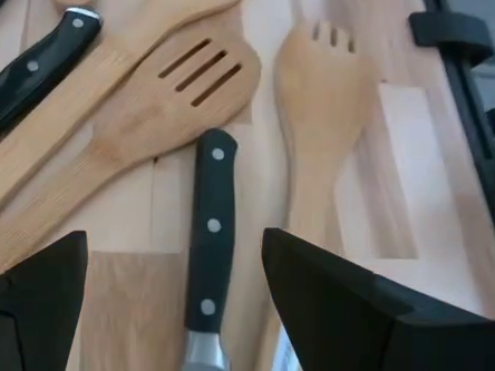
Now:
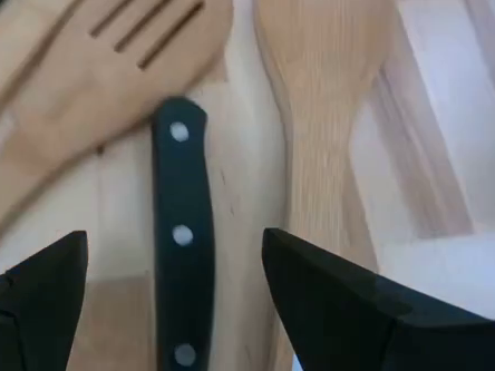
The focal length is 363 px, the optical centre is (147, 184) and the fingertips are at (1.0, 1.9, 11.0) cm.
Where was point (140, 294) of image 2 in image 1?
[176, 266]
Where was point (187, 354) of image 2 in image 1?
[209, 307]
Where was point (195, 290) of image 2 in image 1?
[219, 265]
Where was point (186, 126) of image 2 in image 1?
[222, 150]
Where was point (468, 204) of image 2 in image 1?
[417, 238]
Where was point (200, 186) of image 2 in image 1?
[228, 194]
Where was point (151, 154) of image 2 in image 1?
[194, 166]
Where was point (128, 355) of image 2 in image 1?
[162, 311]
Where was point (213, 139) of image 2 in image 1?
[238, 163]
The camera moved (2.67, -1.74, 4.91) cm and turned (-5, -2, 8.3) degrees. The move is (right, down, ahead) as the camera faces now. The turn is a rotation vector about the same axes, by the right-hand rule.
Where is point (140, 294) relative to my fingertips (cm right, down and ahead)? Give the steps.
In image 1: (176, 266)
Lens distortion: small
Without the rotation = (176, 266) rotated by (5, 2, -8.3) degrees = (197, 228)
Parallax in y = 228 - 294 = -66 px
Pixels from centre = 228 - 184 = 44 px
Depth = (focal length * move down - pixels from centre * move ahead) / parallax = (363 * (-1.74) - 44 * 4.91) / (-66) = (-631.62 - 216.04) / (-66) = -847.66 / (-66) = 12.8 cm
Right of the camera = (x - centre x) * depth / focal length = (140 - 147) * 12.8 / 363 = -0.2 cm
Down from the camera = (y - centre y) * depth / focal length = (294 - 184) * 12.8 / 363 = 3.9 cm
From the fingertips = (right, down, depth) - fingertips = (-0.2, 3.9, 12.8) - (1.0, 1.9, 11.0) = (-1.2, 2.0, 1.8) cm
Between the fingers? no
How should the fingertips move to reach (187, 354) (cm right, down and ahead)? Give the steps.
In image 1: (209, 307)
Lens distortion: small
Without the rotation = (209, 307) rotated by (5, 2, -8.3) degrees = (235, 263)
Parallax in y = 263 - 354 = -91 px
Pixels from centre = 263 - 184 = 79 px
Depth = (focal length * move down - pixels from centre * move ahead) / parallax = (363 * (-1.74) - 79 * 4.91) / (-91) = (-631.62 - 387.89) / (-91) = -1019.51 / (-91) = 11.2 cm
Right of the camera = (x - centre x) * depth / focal length = (187 - 147) * 11.2 / 363 = 1.2 cm
Down from the camera = (y - centre y) * depth / focal length = (354 - 184) * 11.2 / 363 = 5.2 cm
From the fingertips = (right, down, depth) - fingertips = (1.2, 5.2, 11.2) - (1.0, 1.9, 11.0) = (0.2, 3.3, 0.2) cm
Between the fingers? no
